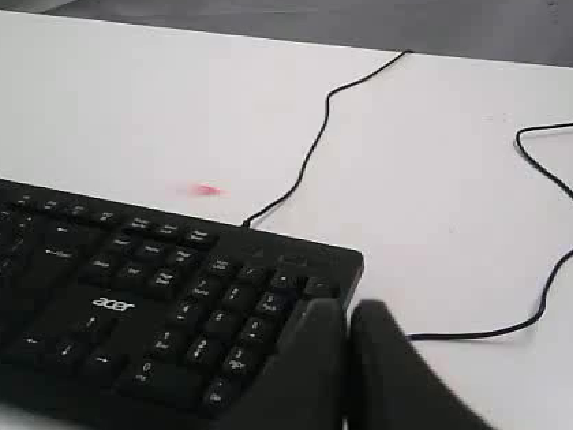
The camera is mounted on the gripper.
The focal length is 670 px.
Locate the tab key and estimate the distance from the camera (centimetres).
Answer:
Not in this picture
